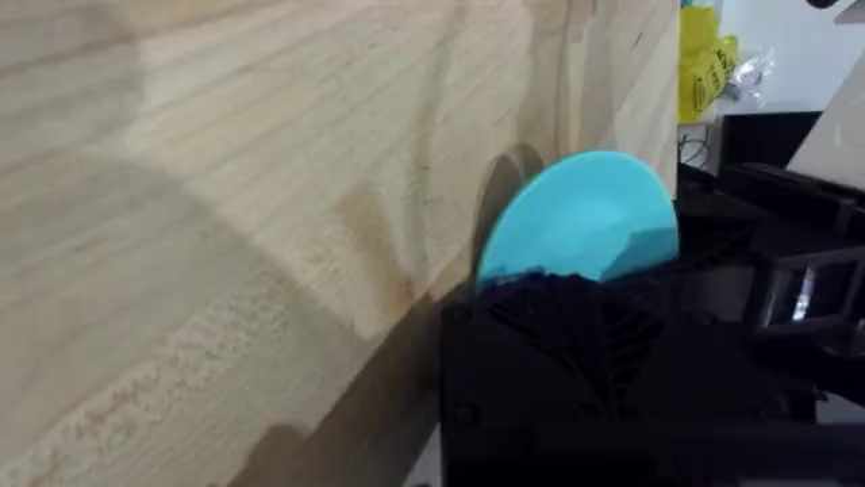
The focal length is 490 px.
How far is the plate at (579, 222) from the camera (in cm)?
18.8
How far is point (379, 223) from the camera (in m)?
0.138
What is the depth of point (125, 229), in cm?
8.0
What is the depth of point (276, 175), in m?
0.106
